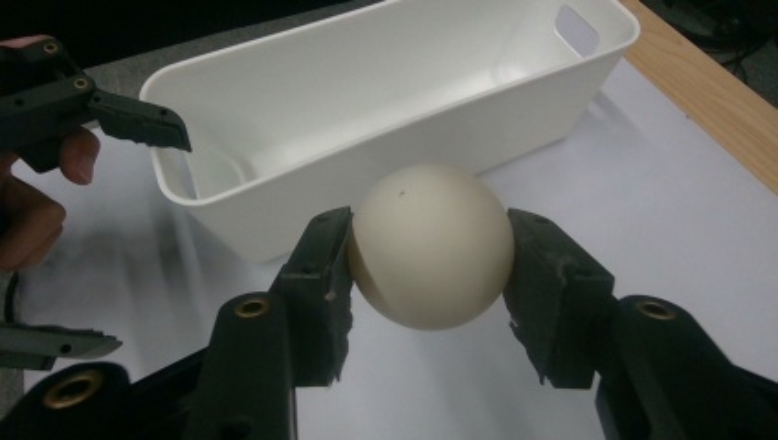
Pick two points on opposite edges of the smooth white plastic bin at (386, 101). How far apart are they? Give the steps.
Real size ≈ 26.4 cm
Edges: (159, 180), (637, 38)
Size in pixels = √((637 − 159)² + (180 − 38)²) = 499 px
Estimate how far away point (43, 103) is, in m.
0.169
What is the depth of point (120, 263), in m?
0.271
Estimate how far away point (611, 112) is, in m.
0.322
